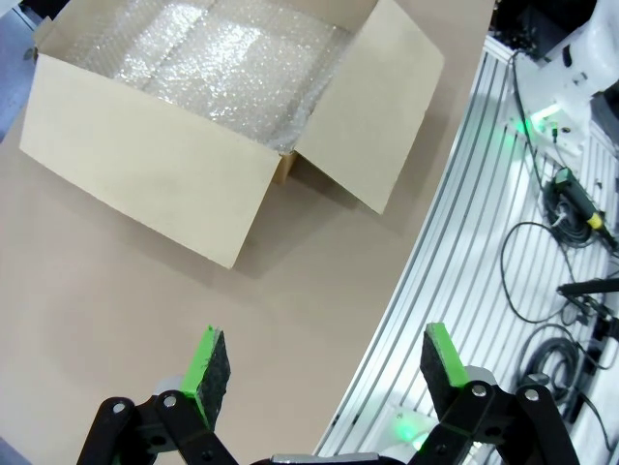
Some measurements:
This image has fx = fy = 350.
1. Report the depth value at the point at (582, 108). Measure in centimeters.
56.7
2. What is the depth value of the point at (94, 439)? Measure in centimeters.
7.1
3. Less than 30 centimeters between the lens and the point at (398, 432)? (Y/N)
N
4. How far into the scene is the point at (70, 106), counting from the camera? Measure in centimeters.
31.1
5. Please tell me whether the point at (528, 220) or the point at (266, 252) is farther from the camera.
point at (528, 220)
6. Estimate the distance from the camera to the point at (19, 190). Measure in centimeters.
36.0
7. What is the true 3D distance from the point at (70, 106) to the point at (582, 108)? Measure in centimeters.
92.2
